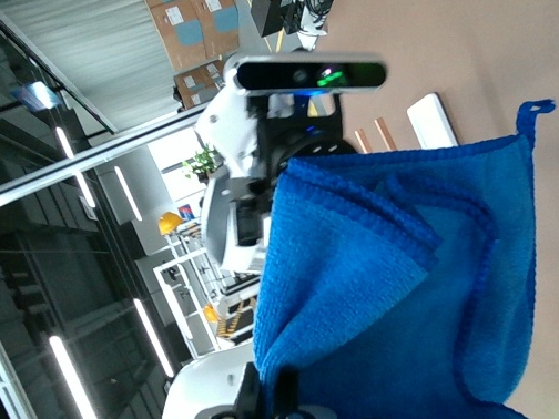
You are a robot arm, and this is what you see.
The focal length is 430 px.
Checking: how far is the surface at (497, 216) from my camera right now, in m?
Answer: That's 0.161 metres.
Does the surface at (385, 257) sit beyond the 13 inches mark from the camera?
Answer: No
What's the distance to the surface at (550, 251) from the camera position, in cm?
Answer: Its depth is about 63.2 centimetres.
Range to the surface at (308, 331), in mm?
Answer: Depth: 138 millimetres.
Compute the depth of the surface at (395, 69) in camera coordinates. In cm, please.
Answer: About 87.1 centimetres from the camera.
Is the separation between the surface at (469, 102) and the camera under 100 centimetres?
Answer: Yes
